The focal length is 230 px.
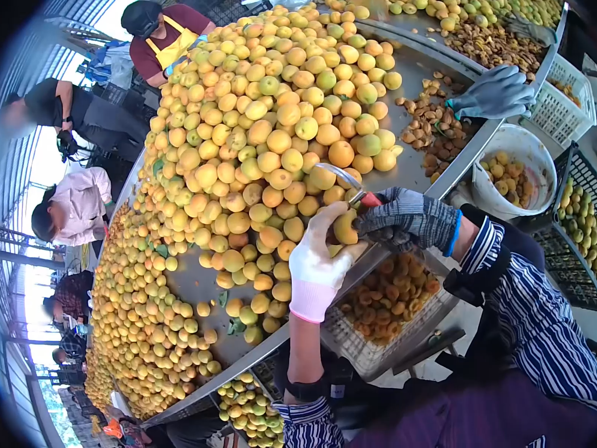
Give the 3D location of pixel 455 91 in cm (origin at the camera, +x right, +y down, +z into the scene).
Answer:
(34.6, -30.4, 36.0)

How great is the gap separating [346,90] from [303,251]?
37.2 centimetres

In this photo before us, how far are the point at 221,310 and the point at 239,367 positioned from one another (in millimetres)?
167

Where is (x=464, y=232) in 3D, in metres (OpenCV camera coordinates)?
(0.193, 0.009, 0.217)

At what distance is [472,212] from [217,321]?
0.759 metres

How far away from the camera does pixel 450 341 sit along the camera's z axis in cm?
57.7

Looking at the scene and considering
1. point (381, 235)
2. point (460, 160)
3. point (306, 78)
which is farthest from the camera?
point (306, 78)

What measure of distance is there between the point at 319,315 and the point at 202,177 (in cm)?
37.5

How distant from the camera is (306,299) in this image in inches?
10.64

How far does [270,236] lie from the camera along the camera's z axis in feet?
1.515

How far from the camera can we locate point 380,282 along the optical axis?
688mm

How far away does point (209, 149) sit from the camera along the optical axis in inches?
19.00

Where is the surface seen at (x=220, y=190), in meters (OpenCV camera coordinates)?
(-0.179, -0.077, 0.498)

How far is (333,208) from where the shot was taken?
27.2 cm

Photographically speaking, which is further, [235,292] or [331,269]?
[235,292]

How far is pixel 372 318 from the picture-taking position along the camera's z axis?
67.1 cm

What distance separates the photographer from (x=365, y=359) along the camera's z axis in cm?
57.0

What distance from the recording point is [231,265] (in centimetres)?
49.1

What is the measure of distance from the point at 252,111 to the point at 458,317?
881mm

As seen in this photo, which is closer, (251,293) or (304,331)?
(304,331)

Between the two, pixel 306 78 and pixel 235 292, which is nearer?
pixel 306 78

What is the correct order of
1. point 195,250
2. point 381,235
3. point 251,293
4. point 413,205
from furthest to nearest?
point 195,250, point 251,293, point 381,235, point 413,205

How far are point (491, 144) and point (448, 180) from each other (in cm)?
44.3
